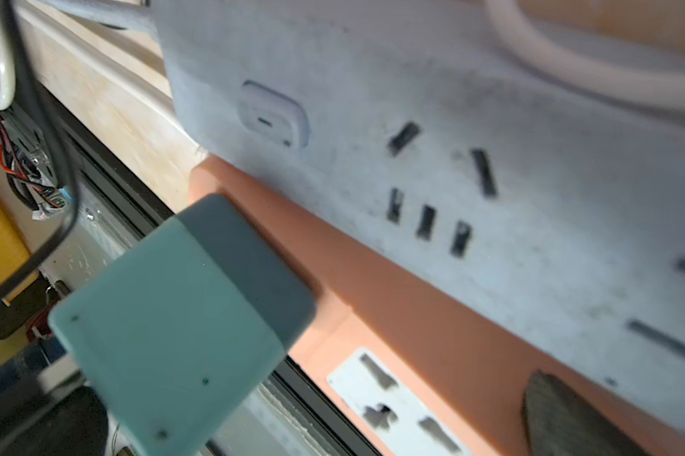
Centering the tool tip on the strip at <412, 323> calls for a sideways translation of 20 millimetres to the right.
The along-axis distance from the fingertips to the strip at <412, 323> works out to 6 millimetres.
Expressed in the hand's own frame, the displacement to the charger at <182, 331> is 30 millimetres to the left, 17 millimetres up and 5 millimetres forward.
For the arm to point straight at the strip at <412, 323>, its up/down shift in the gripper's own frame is 18 millimetres up.
